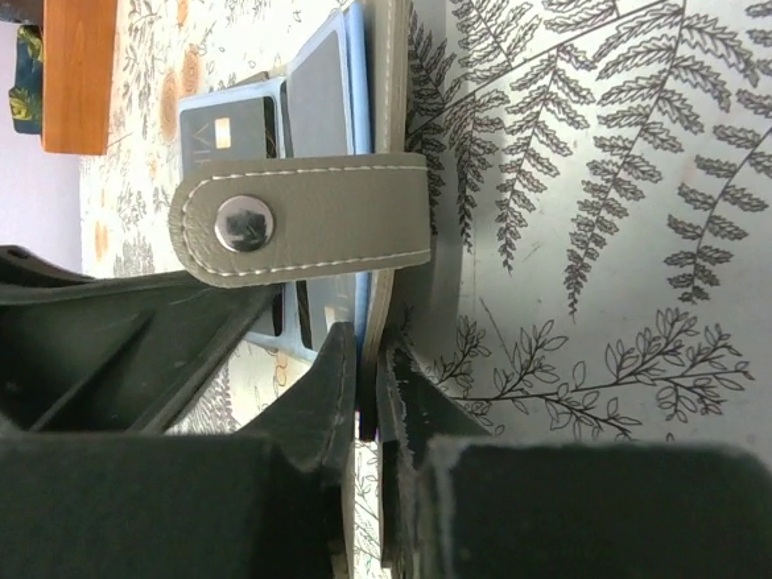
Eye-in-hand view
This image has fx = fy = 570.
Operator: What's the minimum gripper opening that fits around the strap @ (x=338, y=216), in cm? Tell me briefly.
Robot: A grasp on the strap @ (x=338, y=216) requires a jaw opening of about 2.2 cm.
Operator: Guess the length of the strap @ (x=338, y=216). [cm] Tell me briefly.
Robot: The overall length of the strap @ (x=338, y=216) works out to 5.0 cm.
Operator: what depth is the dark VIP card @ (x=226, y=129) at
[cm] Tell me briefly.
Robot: From the viewpoint of this photo, the dark VIP card @ (x=226, y=129) is 20.2 cm away.
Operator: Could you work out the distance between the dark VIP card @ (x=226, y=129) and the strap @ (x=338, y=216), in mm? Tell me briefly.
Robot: The dark VIP card @ (x=226, y=129) and the strap @ (x=338, y=216) sit about 111 mm from each other.
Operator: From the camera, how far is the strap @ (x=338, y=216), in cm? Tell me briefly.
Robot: Seen from the camera, the strap @ (x=338, y=216) lies at a depth of 10.9 cm.
